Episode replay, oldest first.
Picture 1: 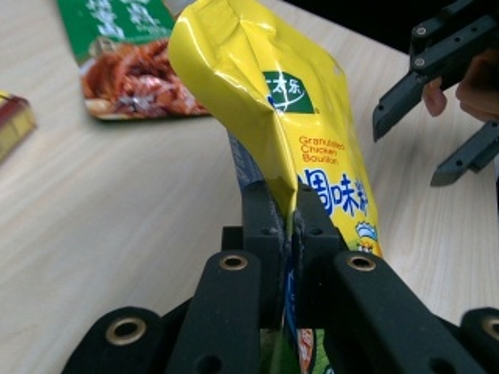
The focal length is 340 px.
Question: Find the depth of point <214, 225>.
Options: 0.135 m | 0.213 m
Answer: 0.213 m

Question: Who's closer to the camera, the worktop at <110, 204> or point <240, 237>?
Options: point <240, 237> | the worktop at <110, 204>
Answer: point <240, 237>

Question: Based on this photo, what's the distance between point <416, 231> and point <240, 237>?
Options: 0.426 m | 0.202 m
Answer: 0.202 m

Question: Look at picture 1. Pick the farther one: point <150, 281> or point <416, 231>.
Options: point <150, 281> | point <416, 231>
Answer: point <416, 231>

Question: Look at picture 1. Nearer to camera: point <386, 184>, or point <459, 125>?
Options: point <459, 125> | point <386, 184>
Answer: point <386, 184>

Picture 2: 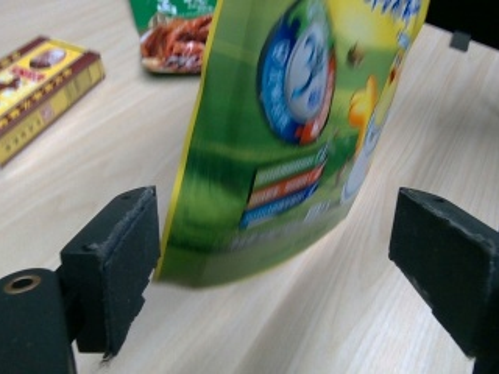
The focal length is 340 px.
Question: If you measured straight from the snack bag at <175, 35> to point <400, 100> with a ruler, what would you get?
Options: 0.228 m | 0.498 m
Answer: 0.228 m

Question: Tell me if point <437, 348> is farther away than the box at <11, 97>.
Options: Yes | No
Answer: No

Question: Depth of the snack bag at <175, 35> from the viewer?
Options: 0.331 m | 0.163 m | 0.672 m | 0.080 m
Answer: 0.331 m

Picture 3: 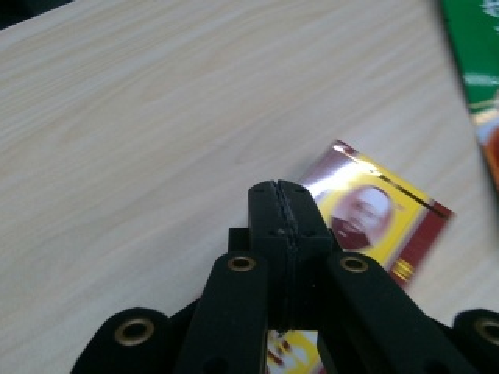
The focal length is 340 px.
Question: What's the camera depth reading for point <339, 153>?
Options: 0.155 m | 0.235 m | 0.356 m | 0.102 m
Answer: 0.155 m

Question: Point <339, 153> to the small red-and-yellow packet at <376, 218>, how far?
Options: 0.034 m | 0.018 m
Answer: 0.034 m

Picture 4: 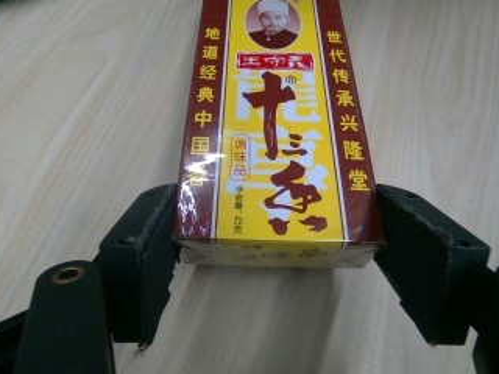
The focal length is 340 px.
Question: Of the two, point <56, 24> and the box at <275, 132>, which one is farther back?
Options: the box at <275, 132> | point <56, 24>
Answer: point <56, 24>

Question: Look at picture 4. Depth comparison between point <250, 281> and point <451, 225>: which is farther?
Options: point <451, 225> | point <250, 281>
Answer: point <250, 281>

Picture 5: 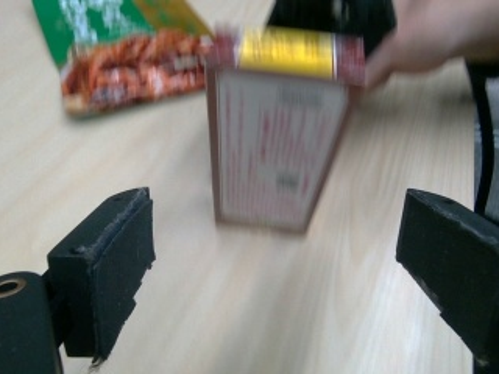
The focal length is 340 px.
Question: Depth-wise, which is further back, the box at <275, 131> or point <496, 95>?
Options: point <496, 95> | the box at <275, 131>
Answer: point <496, 95>

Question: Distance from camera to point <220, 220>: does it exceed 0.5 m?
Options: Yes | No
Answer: No

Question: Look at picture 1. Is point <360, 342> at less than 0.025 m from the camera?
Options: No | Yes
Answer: No

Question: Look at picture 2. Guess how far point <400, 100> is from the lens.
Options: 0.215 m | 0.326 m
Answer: 0.326 m

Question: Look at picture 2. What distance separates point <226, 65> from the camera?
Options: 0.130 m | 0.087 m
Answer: 0.087 m

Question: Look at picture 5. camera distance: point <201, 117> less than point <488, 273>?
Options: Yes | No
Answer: No

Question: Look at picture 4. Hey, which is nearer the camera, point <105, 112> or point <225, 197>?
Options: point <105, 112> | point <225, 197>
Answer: point <225, 197>

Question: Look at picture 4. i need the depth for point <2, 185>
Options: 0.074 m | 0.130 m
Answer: 0.130 m

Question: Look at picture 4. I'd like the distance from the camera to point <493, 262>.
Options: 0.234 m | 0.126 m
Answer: 0.126 m

